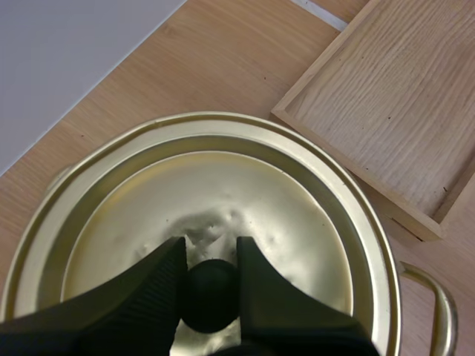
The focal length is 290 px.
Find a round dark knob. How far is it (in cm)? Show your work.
Pixel: (209, 297)
Edge pixels: (208, 260), (208, 333)
Size in pixels = 333 - 260 = 73 px
Physical size ≈ 2.7 cm
Distance = focal length · physical size / size in pixels = 290 · 2.7 / 73 = 10.7 cm
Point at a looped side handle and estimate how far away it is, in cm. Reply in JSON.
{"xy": [438, 297], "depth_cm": 13.6}
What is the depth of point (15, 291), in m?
0.116
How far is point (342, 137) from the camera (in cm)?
24.3
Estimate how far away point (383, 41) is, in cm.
26.6
